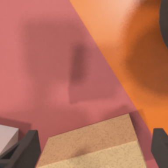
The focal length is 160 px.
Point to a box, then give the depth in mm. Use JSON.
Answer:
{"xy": [95, 147], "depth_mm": 103}

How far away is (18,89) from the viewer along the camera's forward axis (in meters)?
0.123

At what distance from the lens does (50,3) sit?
0.100 m

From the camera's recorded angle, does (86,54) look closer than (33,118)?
Yes

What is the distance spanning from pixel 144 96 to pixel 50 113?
2.97 inches

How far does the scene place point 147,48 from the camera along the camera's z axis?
0.345ft

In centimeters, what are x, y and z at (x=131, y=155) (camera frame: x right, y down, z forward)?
(3.0, 4.5, 9.8)

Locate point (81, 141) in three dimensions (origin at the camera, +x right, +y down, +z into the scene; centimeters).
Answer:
(-0.2, 4.2, 11.4)

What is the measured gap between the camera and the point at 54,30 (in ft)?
0.346

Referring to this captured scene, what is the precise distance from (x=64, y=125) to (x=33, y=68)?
5.3 centimetres

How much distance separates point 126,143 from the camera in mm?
96

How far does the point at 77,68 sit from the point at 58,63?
1.4 cm

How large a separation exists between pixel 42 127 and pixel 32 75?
0.046m

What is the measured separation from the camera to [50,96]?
0.404 ft

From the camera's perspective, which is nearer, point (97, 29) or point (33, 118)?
point (97, 29)

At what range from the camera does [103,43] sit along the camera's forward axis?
10.6 centimetres

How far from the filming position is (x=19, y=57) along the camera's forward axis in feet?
0.374
